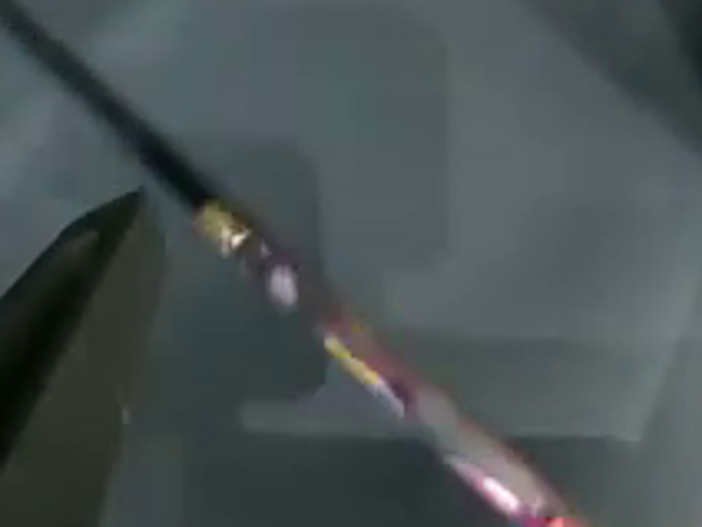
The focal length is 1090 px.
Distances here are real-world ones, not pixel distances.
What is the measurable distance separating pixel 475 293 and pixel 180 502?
0.06 metres

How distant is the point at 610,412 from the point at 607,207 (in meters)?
0.04

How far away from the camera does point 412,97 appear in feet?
0.62

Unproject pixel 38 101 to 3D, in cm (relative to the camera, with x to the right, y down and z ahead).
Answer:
(-5.2, -2.7, 19.3)

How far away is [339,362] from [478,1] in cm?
6.8

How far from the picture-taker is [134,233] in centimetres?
11.8

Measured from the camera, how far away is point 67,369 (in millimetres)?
100

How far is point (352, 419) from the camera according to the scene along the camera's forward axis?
175 mm

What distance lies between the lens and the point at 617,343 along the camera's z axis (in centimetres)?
17.4

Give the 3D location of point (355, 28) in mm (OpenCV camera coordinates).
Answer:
(1, -41, 192)

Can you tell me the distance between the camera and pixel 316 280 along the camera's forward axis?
0.18 metres

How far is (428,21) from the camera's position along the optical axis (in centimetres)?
19.1

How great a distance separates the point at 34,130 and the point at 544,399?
9.6 cm

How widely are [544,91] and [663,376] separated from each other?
0.174ft

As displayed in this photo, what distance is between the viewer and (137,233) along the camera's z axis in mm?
119

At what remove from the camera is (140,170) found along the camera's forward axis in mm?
189

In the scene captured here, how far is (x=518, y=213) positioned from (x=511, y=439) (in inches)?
1.48

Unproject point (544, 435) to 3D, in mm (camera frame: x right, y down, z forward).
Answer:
(31, 28, 171)
